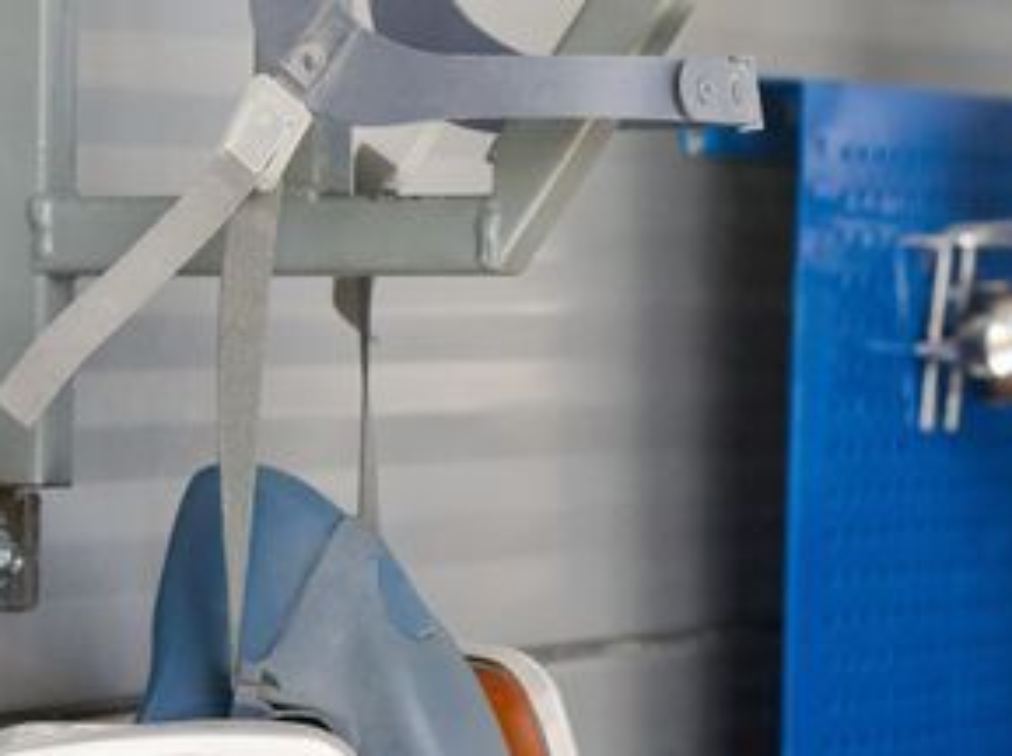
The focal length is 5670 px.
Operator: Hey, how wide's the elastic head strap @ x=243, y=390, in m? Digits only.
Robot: 0.01
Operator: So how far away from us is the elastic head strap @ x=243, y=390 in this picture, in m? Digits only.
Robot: 1.35
